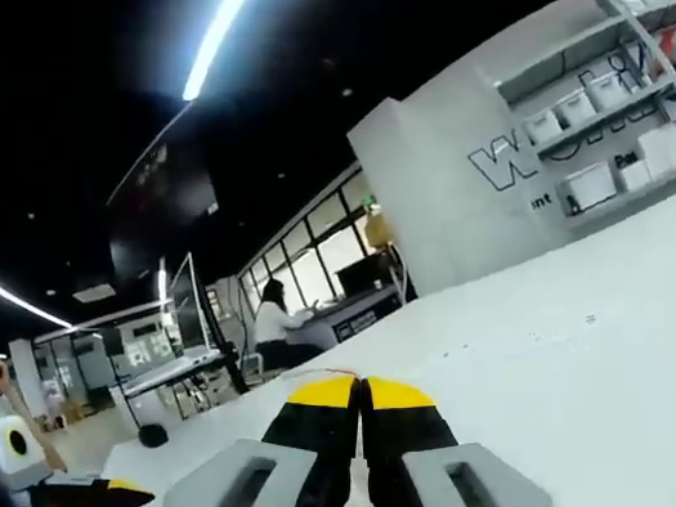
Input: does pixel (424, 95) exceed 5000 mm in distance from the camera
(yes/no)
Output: No
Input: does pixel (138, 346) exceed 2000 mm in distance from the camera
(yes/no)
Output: Yes
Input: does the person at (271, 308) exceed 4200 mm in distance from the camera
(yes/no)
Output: No
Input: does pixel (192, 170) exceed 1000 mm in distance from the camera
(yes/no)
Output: No
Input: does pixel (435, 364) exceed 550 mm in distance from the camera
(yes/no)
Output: No
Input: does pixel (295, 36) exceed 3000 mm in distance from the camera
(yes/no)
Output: No
